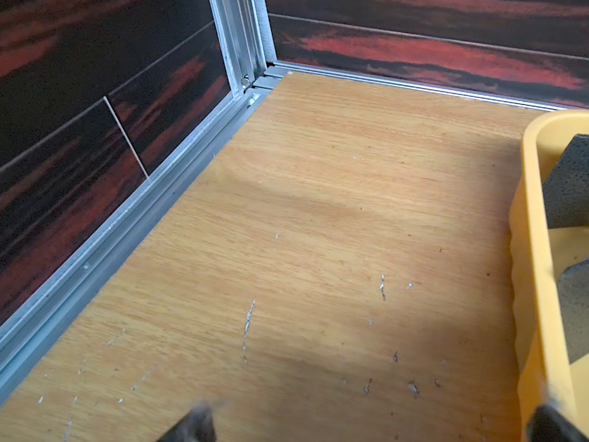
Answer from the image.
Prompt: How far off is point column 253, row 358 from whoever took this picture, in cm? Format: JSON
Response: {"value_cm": 18.8}

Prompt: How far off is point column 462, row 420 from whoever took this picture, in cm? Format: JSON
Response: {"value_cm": 14.6}

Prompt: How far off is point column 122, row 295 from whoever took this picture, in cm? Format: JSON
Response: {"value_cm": 23.1}

